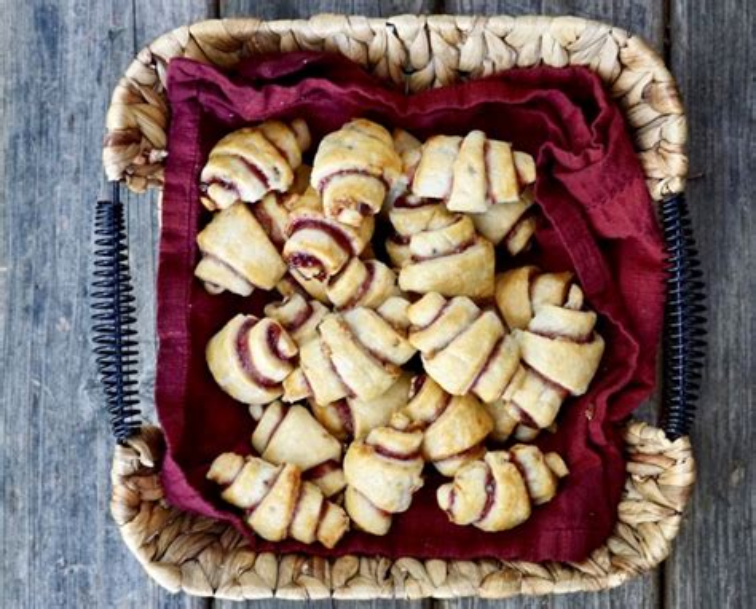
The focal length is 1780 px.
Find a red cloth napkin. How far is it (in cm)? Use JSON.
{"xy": [568, 239], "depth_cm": 87.0}
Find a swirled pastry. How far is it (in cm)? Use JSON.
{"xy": [278, 501], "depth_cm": 85.2}
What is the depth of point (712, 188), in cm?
95.0
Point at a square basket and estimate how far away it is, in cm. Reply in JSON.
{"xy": [409, 67], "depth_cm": 87.5}
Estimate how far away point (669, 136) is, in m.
0.845
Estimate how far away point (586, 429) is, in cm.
87.4
